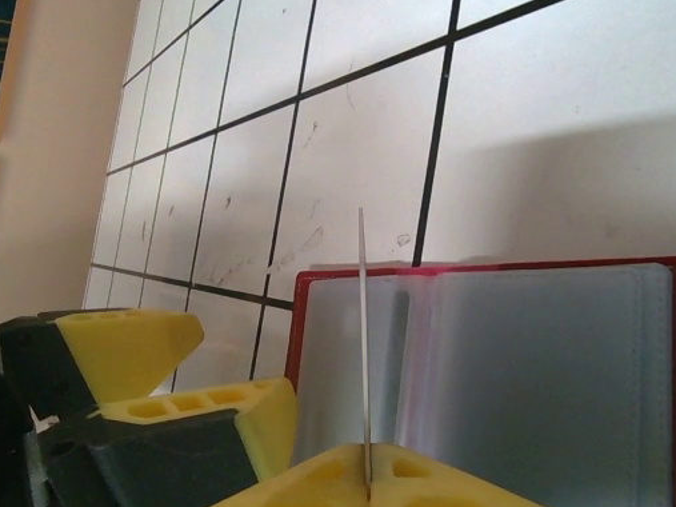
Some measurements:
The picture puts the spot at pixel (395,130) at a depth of 19.6 cm.
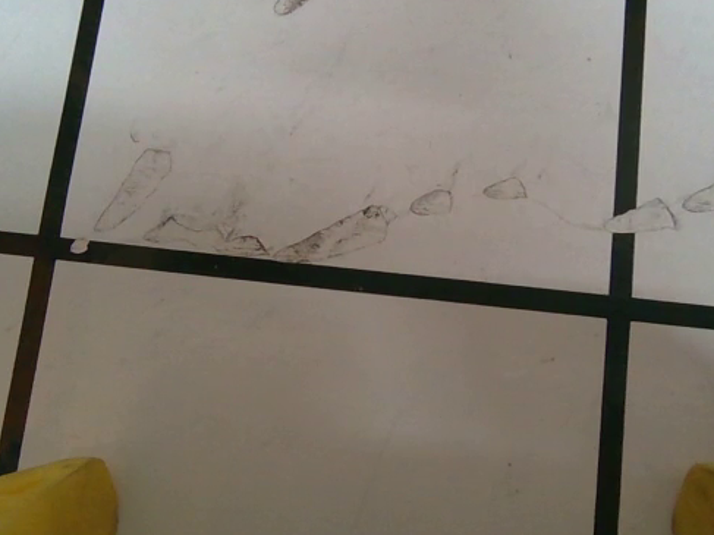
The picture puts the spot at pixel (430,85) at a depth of 10.4 cm.
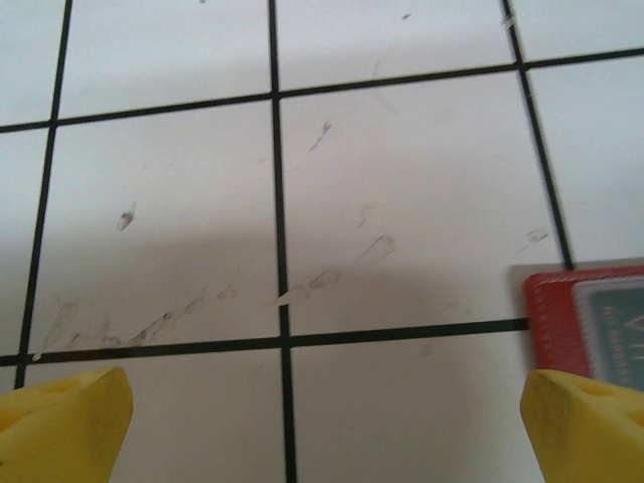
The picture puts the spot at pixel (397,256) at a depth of 14.3 cm.
